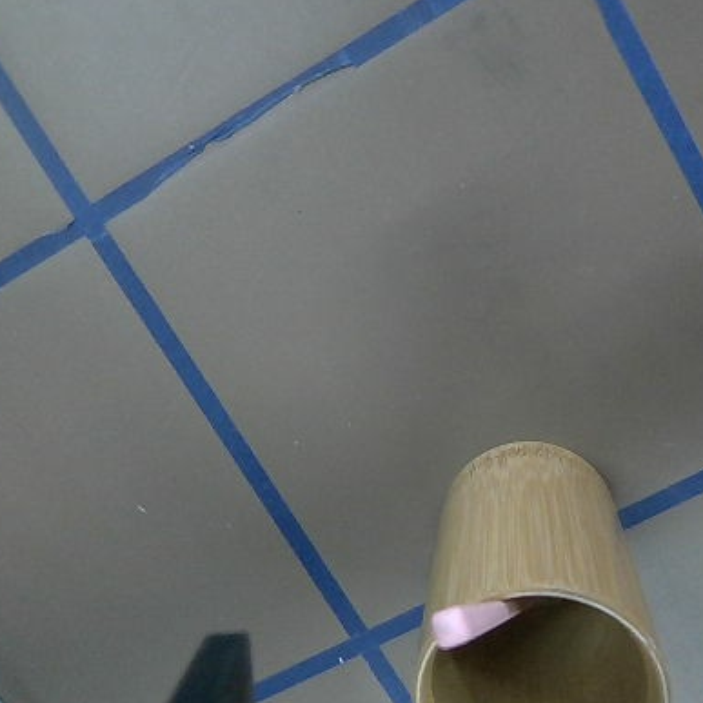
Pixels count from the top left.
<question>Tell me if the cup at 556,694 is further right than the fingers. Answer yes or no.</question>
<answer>yes</answer>
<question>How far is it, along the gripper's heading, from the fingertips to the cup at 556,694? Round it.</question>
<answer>15 centimeters</answer>
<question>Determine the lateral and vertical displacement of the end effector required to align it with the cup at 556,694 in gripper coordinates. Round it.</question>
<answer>3 centimeters right and 10 centimeters down</answer>
